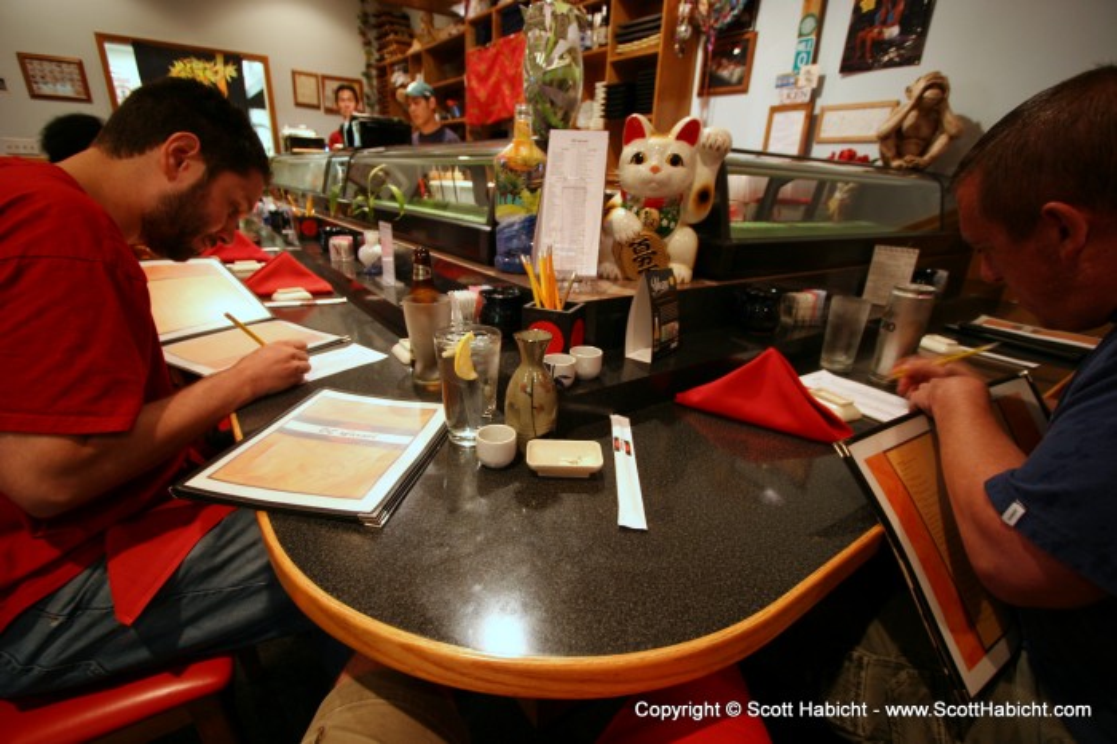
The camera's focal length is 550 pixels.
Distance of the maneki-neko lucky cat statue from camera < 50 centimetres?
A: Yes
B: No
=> B
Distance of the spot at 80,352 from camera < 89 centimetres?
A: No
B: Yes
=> B
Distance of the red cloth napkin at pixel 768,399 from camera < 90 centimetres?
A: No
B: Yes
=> B
